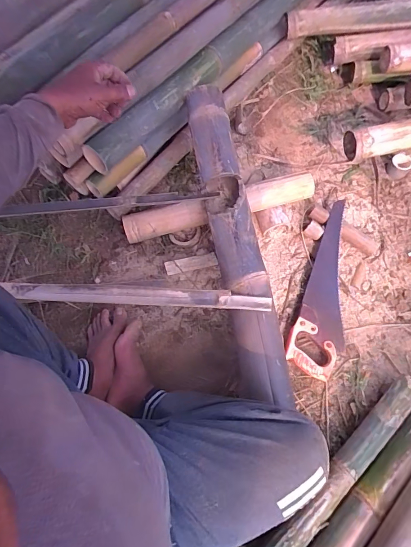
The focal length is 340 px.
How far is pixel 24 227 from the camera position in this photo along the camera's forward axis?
0.908 meters

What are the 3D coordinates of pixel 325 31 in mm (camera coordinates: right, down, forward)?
(380, -765, 1090)

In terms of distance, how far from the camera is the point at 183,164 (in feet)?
3.311

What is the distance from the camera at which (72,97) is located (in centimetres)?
48.0

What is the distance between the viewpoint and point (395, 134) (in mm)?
808

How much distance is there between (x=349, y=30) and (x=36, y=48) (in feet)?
3.124

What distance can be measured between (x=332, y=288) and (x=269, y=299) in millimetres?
264

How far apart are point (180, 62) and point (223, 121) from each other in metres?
0.203

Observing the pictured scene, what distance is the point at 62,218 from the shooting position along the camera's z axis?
92.3cm

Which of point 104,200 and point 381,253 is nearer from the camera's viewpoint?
point 104,200

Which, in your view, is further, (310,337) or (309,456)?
(310,337)

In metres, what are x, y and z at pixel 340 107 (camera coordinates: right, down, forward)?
(0.466, -0.575, 1.190)

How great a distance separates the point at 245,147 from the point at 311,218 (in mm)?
322

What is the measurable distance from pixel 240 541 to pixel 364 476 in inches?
11.95

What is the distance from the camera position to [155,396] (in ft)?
2.347

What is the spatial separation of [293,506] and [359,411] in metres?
0.331

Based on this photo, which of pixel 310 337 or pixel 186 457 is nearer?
pixel 186 457

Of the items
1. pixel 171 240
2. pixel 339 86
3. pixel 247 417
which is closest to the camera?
pixel 247 417

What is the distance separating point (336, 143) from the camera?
1084 mm

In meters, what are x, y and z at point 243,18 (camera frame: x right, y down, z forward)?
(0.107, -0.731, 0.986)

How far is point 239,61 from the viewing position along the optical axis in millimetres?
1045

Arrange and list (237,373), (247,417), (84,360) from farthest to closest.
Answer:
(237,373) > (84,360) > (247,417)

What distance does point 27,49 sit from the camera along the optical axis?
761mm
